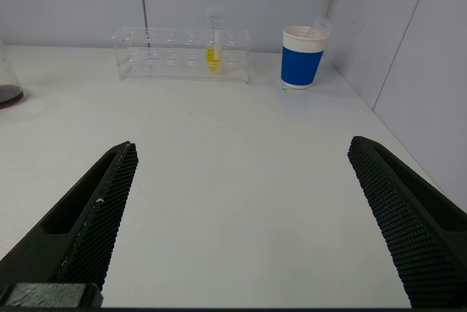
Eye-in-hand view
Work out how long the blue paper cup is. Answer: approximately 11.0 cm
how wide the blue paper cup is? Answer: approximately 6.3 cm
